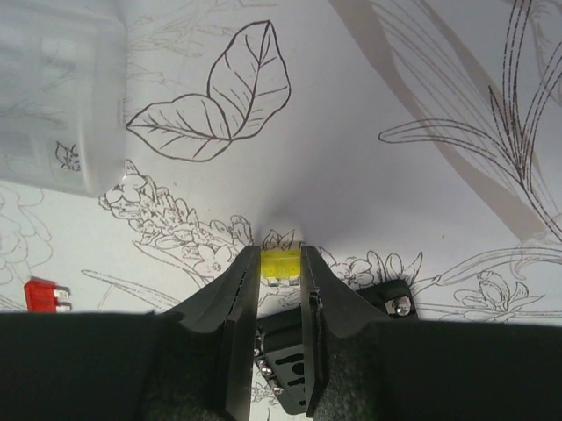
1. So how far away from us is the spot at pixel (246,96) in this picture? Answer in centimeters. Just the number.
12.6
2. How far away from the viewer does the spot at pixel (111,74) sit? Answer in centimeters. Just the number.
12.3
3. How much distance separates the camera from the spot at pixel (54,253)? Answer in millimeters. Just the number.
159
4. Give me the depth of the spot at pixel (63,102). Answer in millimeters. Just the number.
128
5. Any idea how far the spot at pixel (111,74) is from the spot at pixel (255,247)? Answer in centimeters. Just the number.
8.3
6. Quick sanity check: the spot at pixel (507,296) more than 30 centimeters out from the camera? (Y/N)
N.
